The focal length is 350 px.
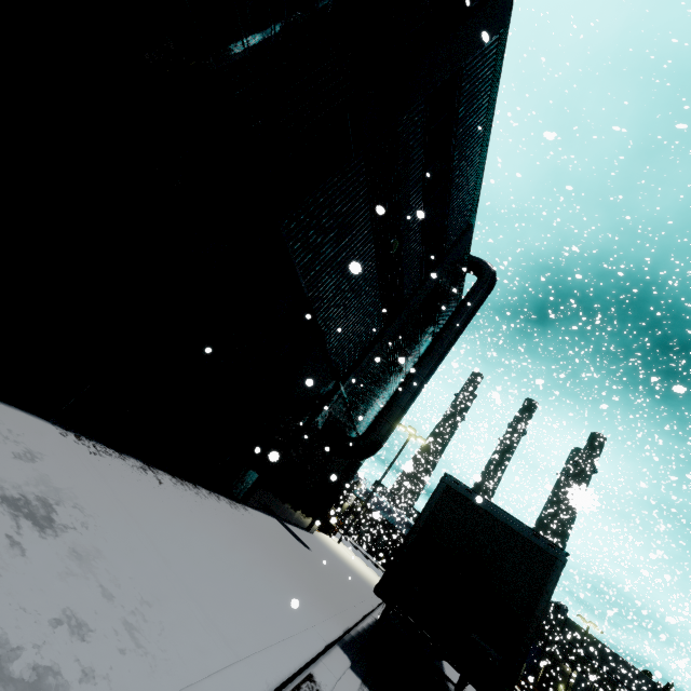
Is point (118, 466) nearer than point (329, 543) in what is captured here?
Yes

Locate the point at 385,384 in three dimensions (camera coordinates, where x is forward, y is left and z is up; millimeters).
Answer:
(17172, -2012, -1959)

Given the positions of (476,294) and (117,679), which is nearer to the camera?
(117,679)

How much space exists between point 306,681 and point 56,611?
3606 millimetres

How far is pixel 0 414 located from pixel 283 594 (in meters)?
5.07

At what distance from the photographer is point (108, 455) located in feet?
18.4

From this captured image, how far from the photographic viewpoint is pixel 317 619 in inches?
249

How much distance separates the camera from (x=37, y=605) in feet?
7.33

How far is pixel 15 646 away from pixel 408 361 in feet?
56.7

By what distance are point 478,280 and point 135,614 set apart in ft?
59.5

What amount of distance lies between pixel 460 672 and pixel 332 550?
1348 centimetres

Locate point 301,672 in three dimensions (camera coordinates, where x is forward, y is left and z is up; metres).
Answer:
(4.55, 0.58, -4.31)

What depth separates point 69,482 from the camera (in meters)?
3.89

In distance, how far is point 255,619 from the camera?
439 cm

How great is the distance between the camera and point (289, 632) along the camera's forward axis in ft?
15.9

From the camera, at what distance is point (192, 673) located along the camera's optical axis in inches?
108

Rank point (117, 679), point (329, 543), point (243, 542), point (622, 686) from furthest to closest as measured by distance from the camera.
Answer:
point (622, 686) → point (329, 543) → point (243, 542) → point (117, 679)

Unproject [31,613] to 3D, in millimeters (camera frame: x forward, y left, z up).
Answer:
(2150, 1952, -1670)

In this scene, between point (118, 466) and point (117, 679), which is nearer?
point (117, 679)

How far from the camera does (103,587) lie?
2820 mm

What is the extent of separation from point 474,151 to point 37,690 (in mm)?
15739

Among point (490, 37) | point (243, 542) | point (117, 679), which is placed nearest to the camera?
point (117, 679)

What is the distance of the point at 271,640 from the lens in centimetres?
421
